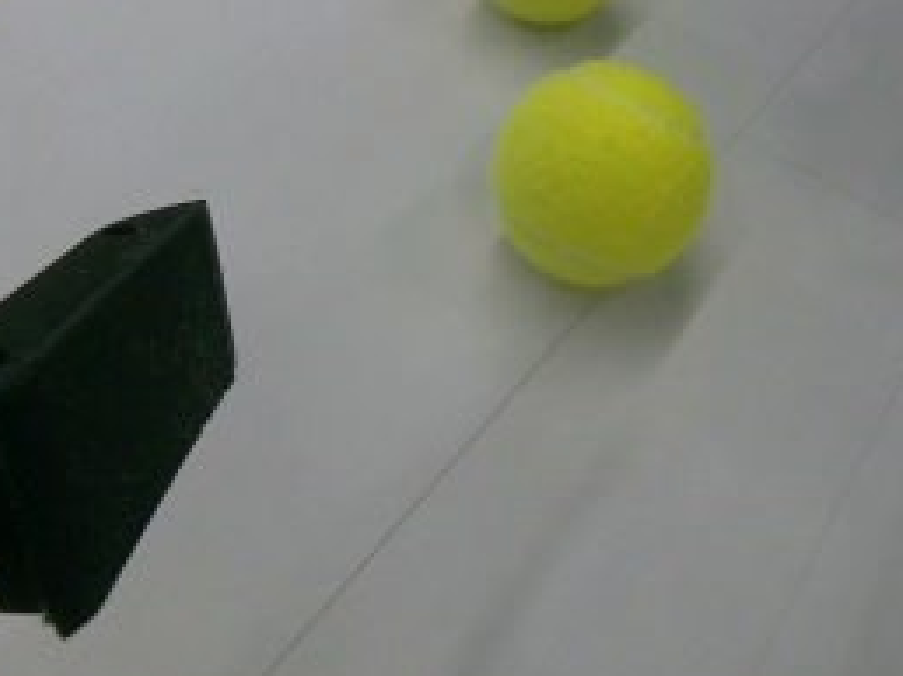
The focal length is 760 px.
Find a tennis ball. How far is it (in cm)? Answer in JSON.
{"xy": [603, 166], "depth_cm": 20.1}
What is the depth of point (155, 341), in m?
0.08
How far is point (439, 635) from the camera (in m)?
0.18
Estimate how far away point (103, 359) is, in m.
0.07
